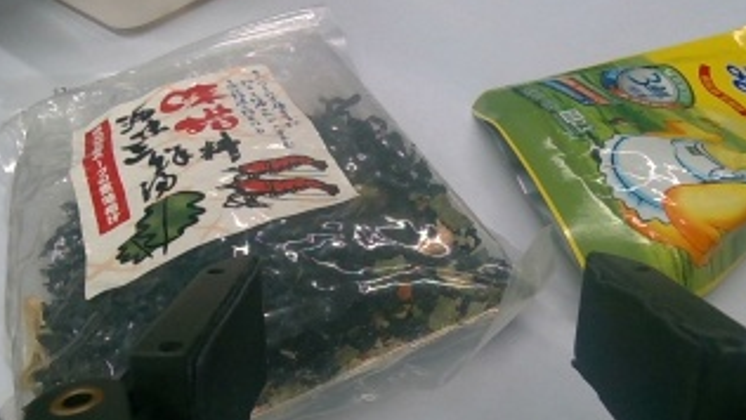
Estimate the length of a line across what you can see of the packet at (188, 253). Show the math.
Real span ≈ 17.2 cm
Opposite edges: (7, 319), (428, 167)
Span in pixels = √((428 − 7)² + (319 − 167)²) = 448 px
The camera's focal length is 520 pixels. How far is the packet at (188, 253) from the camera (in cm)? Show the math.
Distance from the camera = focal length × real span ÷ span in pixels = 520 × 17.2 ÷ 448 = 20.0 cm
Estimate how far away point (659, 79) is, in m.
0.238
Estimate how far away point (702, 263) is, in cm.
16.6
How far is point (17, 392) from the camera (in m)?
0.162
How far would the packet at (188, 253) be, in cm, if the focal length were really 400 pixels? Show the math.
Distance from the camera = focal length × real span ÷ span in pixels = 400 × 17.2 ÷ 448 = 15.4 cm
